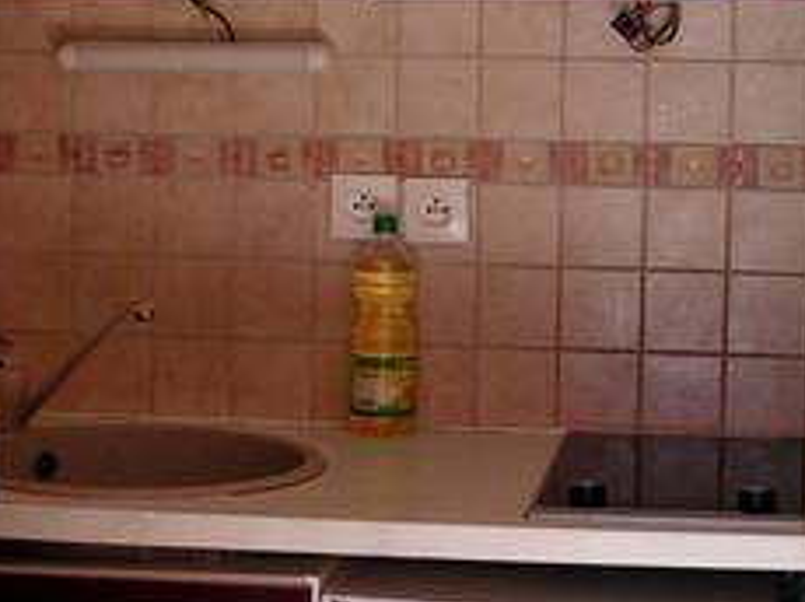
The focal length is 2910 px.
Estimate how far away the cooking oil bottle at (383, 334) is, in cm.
360.1
